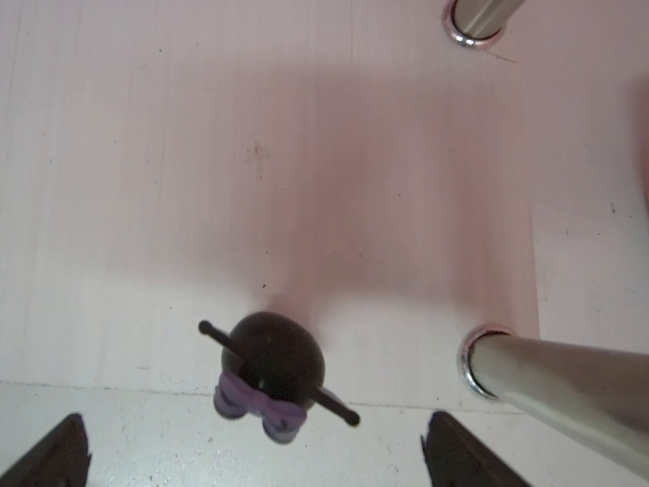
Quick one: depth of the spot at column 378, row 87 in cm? 19.4
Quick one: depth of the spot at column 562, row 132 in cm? 27.7
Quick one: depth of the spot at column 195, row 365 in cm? 16.7
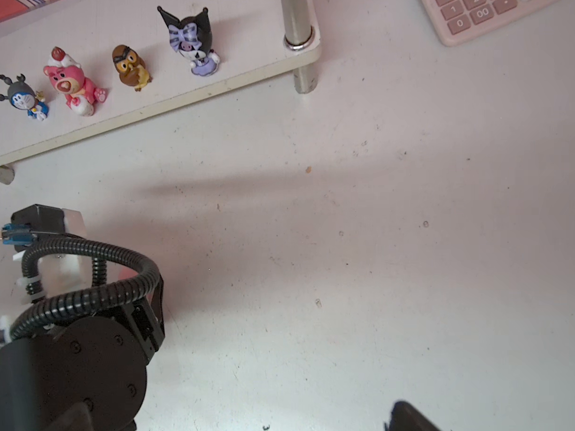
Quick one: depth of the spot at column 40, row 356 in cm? 12.5
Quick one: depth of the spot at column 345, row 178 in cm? 36.1
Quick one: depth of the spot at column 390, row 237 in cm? 33.6
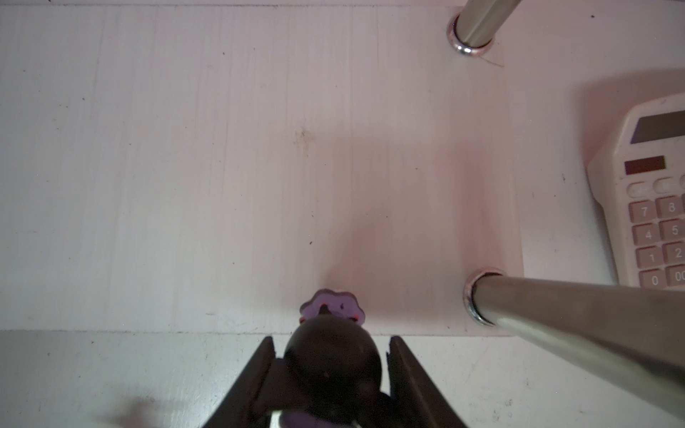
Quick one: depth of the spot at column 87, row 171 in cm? 15.2
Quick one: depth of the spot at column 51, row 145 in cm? 15.4
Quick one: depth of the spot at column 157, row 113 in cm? 15.7
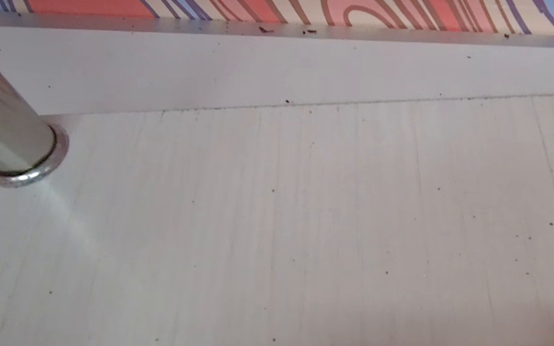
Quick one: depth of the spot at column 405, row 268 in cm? 15.4
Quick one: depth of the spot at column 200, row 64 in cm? 34.5
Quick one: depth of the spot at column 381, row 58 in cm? 32.0
